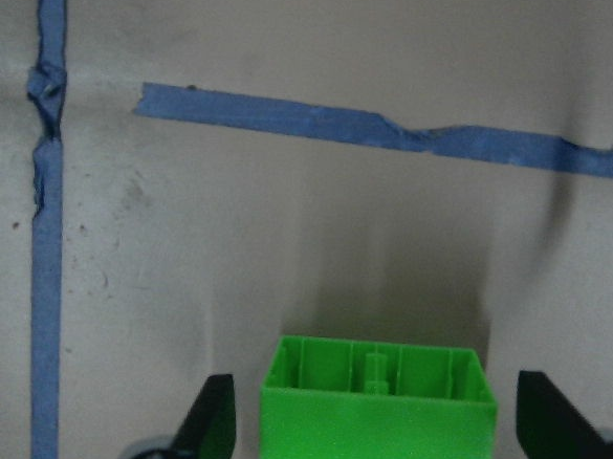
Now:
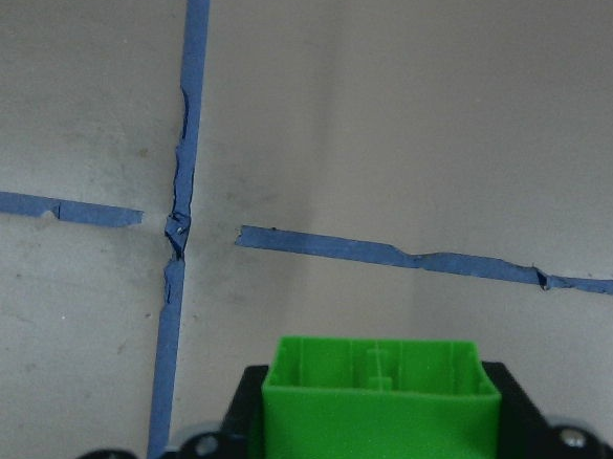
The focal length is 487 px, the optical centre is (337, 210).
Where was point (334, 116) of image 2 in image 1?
out of view
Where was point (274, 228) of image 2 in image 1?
[192, 88]
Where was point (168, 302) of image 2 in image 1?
[42, 205]
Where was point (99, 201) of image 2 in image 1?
out of view
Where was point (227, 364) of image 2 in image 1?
[134, 299]
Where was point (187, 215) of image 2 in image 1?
[59, 66]
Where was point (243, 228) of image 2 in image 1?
[146, 88]
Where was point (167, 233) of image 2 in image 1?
[30, 95]
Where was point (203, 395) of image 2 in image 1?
[102, 345]
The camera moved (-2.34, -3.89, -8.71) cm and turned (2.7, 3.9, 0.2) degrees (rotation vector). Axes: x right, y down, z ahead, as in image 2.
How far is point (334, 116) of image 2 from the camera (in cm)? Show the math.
Same point in image 1: out of view, so can't triangulate
Estimated depth ≈ 22.6 cm
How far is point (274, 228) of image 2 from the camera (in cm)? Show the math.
Same point in image 1: (192, 88)
Lens distortion: small
Corrected for the turn = (192, 88) rotated by (-2.7, -3.9, -0.2) degrees = (156, 110)
Shift in x = 156 − 274 = -118 px
Pixels from centre = 156 − 337 = -181 px
Depth = (focal length × move right − pixels from centre × move ahead) ÷ shift = (487 × (-2.34) − (-181) × (-8.71)) ÷ (-118) = (-1139.58 − 1576.51) ÷ (-118) = -2716.09 ÷ (-118) = 23.0 cm
